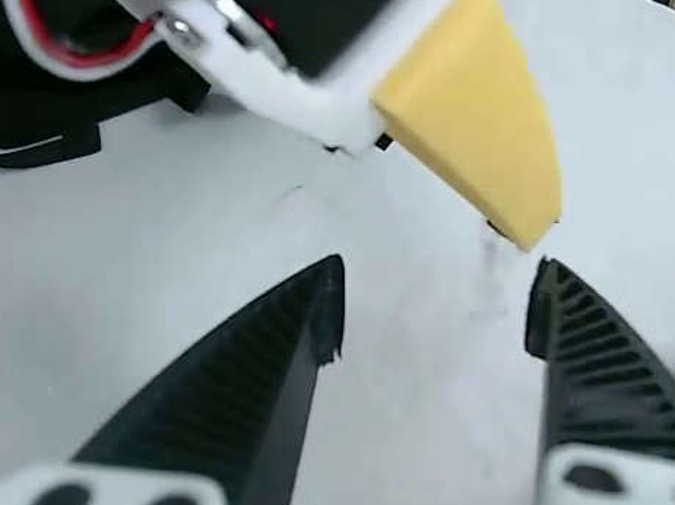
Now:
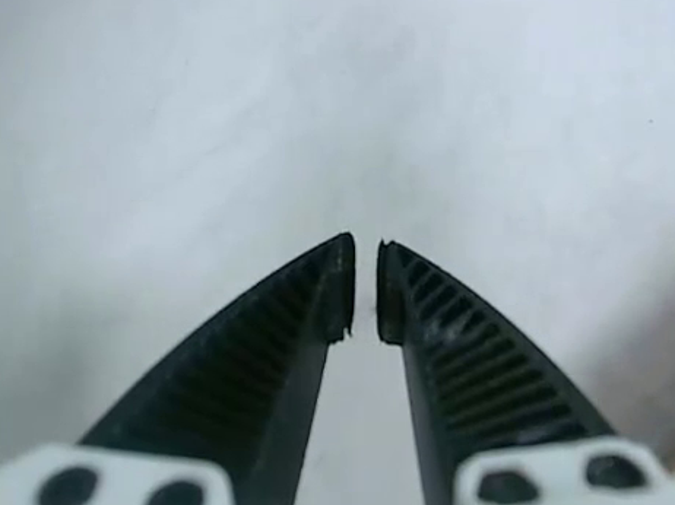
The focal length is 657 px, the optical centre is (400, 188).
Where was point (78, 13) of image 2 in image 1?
[168, 233]
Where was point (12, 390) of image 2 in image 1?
hidden
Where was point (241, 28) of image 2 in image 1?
[287, 245]
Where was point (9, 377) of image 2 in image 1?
hidden
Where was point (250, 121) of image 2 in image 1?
hidden
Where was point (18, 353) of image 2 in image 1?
hidden
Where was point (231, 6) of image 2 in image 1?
[280, 229]
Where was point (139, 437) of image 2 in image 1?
on the gripper
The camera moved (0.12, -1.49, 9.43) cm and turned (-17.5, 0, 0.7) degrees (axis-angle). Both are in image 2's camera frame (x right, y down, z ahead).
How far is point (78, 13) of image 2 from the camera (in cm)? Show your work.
Same point in image 1: (168, 233)
Lens distortion: small
Without the rotation = (168, 233) rotated by (17.5, 0, -0.7) degrees = (161, 32)
Disparity in x = 161 - 78 = 83 px
Pixels from centre = 161 - 400 = -239 px
Depth = (focal length * move right - pixels from centre * move ahead) / disparity = (657 * 0.12 - (-239) * 9.43) / 83 = (78.84 - (-2253.77)) / 83 = 2332.61 / 83 = 28.1 cm
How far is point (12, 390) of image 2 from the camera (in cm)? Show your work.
Same point in image 1: hidden, so can't triangulate
Depth by eye: about 20.9 cm
